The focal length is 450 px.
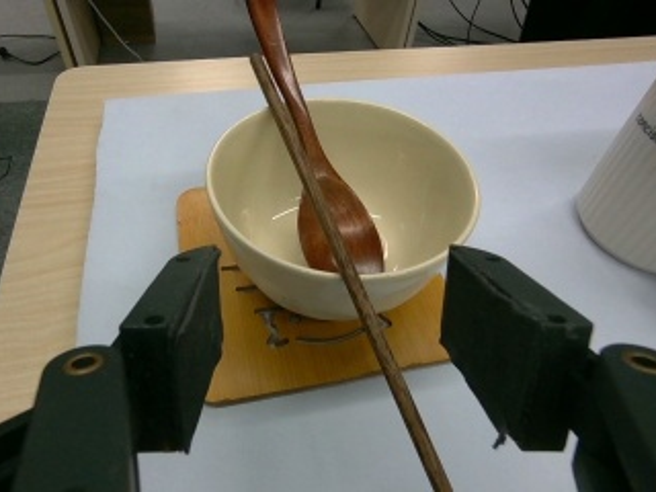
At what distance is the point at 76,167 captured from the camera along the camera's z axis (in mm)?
315

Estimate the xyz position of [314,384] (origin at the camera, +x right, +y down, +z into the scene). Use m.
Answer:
(-0.006, 0.063, 0.202)

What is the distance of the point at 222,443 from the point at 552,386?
0.487 feet

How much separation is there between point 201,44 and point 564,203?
1.85 meters

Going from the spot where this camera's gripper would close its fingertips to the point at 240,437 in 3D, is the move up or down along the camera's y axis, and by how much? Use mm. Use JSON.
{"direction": "down", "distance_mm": 74}

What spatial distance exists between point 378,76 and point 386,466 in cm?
36.3

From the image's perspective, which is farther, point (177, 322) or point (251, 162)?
point (251, 162)

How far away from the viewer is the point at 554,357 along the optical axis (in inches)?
2.87

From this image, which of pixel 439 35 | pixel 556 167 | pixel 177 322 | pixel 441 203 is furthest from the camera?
pixel 439 35

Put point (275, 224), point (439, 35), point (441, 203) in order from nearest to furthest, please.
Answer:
point (441, 203) < point (275, 224) < point (439, 35)

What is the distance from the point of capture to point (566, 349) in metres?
0.07

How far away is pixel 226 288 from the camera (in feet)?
0.76

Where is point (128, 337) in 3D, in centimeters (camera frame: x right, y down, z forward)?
(-3.2, 1.4, 6.8)

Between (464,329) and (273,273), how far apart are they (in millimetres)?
92

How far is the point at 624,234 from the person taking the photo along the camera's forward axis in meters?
0.27

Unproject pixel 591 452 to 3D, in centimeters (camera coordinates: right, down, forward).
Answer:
(3.9, 3.1, 6.9)

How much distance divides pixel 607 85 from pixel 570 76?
0.106 feet

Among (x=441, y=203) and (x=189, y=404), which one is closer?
(x=189, y=404)

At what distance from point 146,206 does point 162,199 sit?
1.1cm

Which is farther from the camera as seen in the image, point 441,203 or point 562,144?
point 562,144

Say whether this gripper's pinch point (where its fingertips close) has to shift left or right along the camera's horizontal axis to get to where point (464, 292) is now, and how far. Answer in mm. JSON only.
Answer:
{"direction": "right", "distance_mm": 27}

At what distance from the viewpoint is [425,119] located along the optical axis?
0.36m

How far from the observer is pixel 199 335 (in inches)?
3.22

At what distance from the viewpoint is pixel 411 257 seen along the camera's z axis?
0.764 ft

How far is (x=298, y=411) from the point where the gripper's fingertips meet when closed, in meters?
0.11

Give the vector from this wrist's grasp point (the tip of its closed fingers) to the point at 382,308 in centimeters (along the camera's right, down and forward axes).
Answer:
(2.1, 1.8, 7.4)

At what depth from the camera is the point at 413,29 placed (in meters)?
1.71
